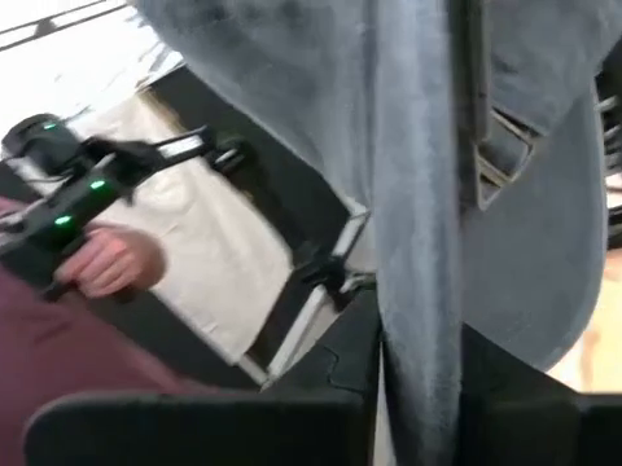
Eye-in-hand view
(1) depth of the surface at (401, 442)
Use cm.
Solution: about 8.1 cm
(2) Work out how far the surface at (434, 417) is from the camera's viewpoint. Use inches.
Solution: about 2.8 in
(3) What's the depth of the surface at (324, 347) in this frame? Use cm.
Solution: about 7.1 cm
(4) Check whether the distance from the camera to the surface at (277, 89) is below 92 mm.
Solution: no
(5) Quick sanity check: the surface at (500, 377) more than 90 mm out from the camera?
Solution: no
